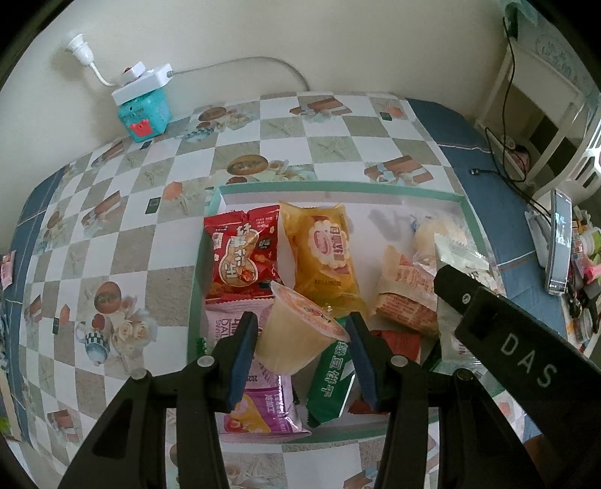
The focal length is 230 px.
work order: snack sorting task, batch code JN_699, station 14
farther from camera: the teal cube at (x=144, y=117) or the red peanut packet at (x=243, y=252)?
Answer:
The teal cube is the farther one.
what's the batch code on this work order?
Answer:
JN_699
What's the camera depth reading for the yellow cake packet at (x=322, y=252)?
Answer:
Approximately 167 mm.
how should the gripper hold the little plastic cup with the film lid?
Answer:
gently, without squeezing hard
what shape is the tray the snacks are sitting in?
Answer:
rectangular with rounded corners
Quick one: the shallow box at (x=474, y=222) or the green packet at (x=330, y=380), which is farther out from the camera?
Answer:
Farther: the shallow box
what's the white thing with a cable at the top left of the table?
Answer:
a power strip
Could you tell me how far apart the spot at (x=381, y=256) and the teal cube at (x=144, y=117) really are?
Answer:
I get 416 mm.
